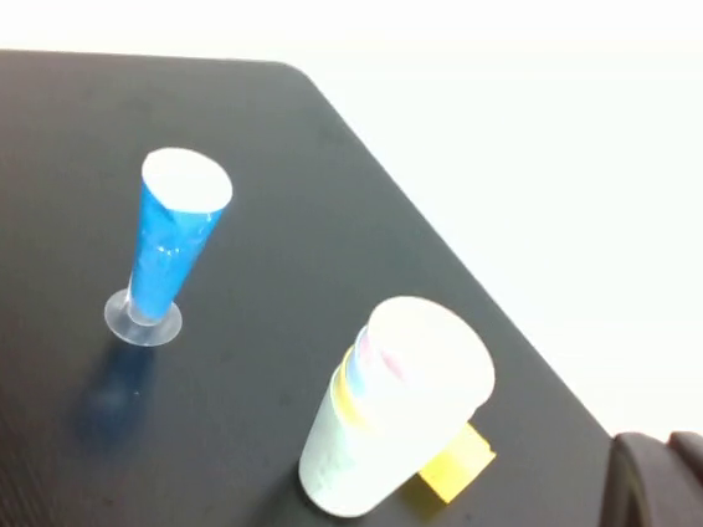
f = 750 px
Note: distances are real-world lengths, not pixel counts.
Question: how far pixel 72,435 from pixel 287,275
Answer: 8.3 inches

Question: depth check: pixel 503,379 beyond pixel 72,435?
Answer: yes

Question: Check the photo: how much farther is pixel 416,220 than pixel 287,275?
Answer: 5.0 inches

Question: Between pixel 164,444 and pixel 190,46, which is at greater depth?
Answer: pixel 190,46

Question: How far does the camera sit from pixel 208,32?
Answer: 30.0 inches

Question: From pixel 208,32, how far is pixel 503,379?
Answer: 17.7 inches

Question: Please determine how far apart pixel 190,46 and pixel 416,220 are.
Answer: 11.5 inches

